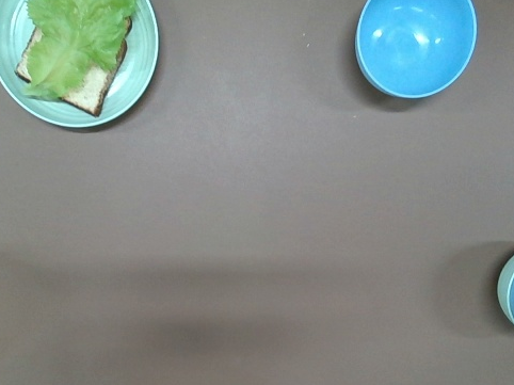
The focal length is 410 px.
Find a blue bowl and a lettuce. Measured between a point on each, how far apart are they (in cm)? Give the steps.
Blue bowl: pixel (416, 39), depth ≈ 49.7 cm
Lettuce: pixel (81, 27), depth ≈ 46.8 cm
Gap in the image plane ≈ 39.6 cm
Depth gap = 49.7 - 46.8 = 2.9 cm
Total distance = √(gap in the image plane² + depth gap²) = √(39.6² + 2.9²) = 39.7 cm
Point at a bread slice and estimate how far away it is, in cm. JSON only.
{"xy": [89, 95], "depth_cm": 49.0}
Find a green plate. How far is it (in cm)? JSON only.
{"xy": [7, 23], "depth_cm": 48.2}
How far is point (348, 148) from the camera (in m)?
0.528
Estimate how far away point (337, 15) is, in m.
0.498
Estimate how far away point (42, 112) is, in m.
0.492
